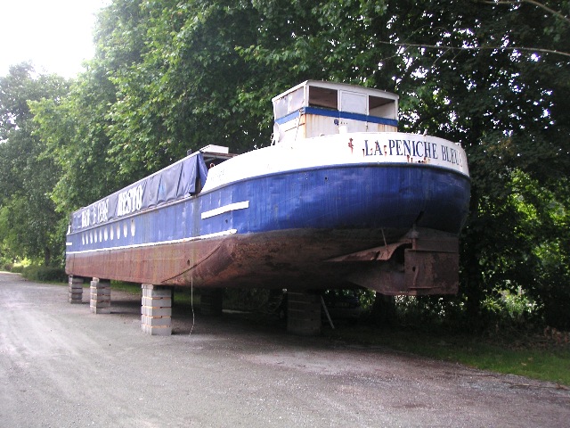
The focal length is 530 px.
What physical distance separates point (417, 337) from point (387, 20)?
7.64 meters

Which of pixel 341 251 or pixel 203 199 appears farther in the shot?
pixel 203 199

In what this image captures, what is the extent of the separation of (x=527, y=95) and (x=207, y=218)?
7383 mm

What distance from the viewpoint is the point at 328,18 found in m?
12.0

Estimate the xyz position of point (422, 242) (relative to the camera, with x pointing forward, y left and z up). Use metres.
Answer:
(7.90, -2.04, -0.43)

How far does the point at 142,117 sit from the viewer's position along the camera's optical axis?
15859 mm

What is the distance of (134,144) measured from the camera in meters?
16.9

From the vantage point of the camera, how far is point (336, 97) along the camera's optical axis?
9.40m

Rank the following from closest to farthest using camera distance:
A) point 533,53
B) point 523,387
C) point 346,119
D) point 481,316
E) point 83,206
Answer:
point 523,387, point 346,119, point 533,53, point 481,316, point 83,206

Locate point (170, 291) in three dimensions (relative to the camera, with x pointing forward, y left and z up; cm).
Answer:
(1239, 265, -179)

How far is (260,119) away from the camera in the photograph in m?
15.4

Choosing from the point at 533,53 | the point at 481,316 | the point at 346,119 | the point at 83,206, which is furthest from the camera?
the point at 83,206

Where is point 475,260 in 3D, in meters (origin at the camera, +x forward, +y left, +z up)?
(13.55, -4.82, -1.19)

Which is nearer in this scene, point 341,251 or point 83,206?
point 341,251

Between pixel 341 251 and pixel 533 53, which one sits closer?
pixel 341 251

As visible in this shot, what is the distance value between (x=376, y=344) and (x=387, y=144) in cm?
562

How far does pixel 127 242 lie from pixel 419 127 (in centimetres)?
851

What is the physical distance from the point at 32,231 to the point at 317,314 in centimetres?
3117

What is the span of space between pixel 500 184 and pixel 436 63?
364 centimetres

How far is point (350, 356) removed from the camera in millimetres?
9773

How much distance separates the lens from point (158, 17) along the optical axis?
16734mm

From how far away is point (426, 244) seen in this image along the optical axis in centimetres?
794

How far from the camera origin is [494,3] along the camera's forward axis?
986 cm
